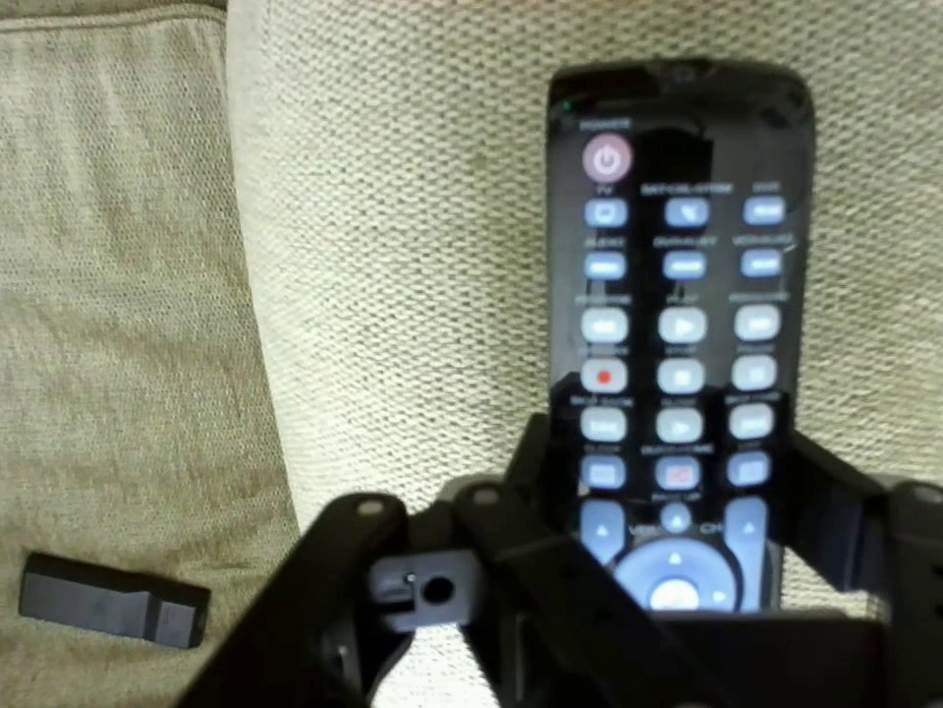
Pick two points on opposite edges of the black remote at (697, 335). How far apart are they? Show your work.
True span ≈ 4.8 cm
Edges: (549, 335), (799, 335)
Span in the image = 799 - 549 = 250 px
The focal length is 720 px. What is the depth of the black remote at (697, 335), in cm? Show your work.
Distance = focal length × true span / span in the image = 720 × 4.8 / 250 = 13.8 cm
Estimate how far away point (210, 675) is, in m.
0.085
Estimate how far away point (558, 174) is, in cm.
13.2
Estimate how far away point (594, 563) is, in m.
0.098
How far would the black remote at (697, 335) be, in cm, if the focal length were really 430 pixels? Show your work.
Distance = focal length × true span / span in the image = 430 × 4.8 / 250 = 8.3 cm
